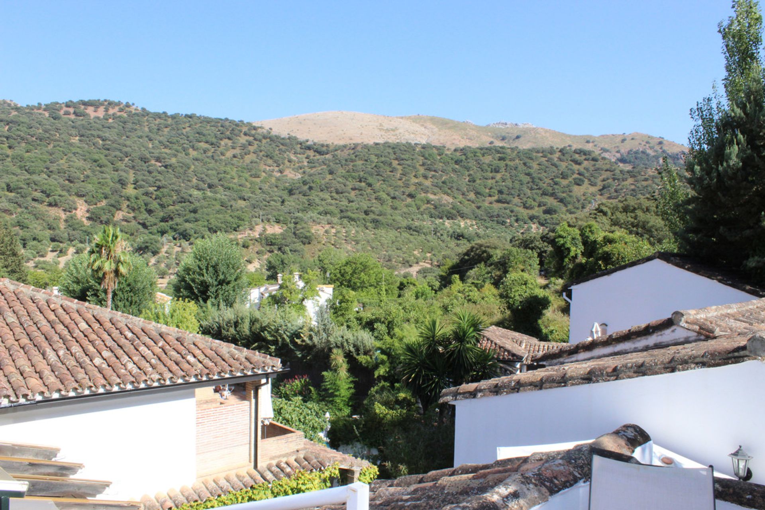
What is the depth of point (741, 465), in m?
3.951
